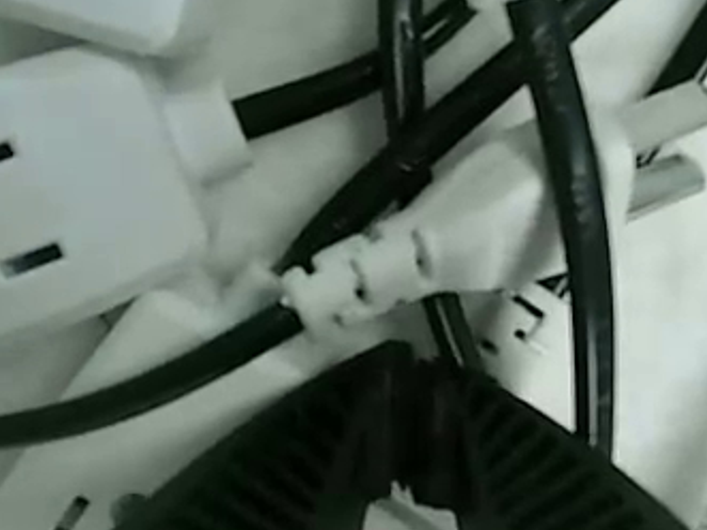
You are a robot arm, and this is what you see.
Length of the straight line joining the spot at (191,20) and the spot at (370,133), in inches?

1.1 inches

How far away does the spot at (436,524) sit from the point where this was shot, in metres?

0.135 metres

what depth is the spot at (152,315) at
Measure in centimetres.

12.9 centimetres

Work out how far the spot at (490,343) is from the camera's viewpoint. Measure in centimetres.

13.6 centimetres

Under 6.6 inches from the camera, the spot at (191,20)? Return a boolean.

True

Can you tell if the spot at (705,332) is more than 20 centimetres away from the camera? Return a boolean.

False

